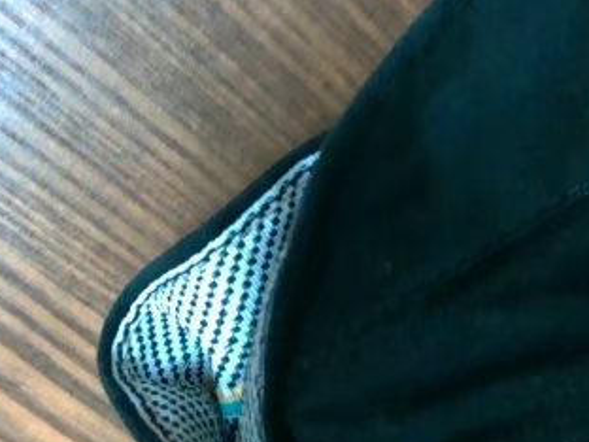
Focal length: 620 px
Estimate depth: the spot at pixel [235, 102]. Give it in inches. 3.3 in
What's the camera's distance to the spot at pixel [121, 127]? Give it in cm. 8.4 cm
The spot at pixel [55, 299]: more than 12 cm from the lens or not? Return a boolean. false
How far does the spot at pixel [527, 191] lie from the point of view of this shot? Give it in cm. 8.9 cm
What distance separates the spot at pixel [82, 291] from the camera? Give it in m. 0.094 m
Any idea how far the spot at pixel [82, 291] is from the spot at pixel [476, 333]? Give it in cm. 6.1 cm
